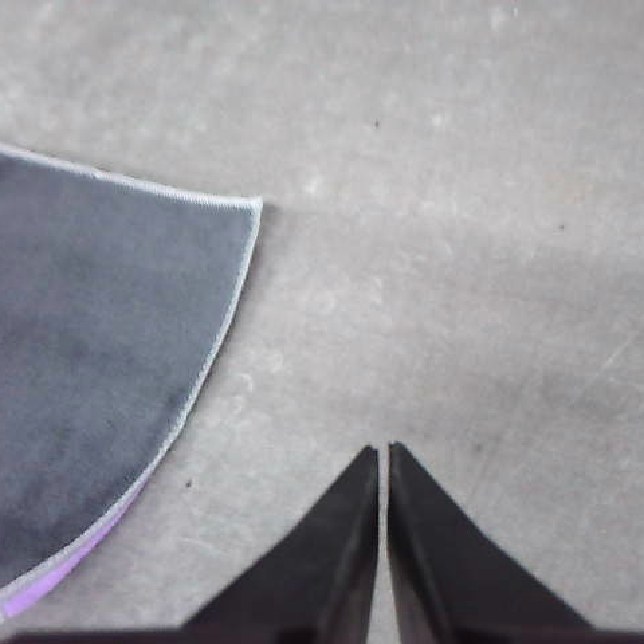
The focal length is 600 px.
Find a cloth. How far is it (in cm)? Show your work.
Pixel: (63, 364)
Endpoints: (15, 614), (108, 174)
Size in the image = √((108 − 15)² + (614 − 174)²) = 450 px
True size ≈ 25.7 cm
Depth = focal length × true size ÷ size in the image = 600 × 25.7 ÷ 450 = 34.3 cm
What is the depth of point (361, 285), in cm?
34.0
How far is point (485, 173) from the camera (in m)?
0.36
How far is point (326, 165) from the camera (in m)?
0.38
